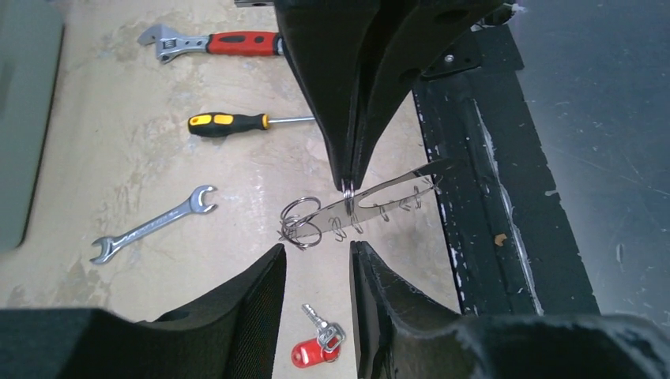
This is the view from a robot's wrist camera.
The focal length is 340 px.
**Question:** Can you work out the 3D position of the spanner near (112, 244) relative to the camera? Please use x right, y down, z forward and give the numbers in centimetres.
**Answer:** -27.4, 6.2, 40.4

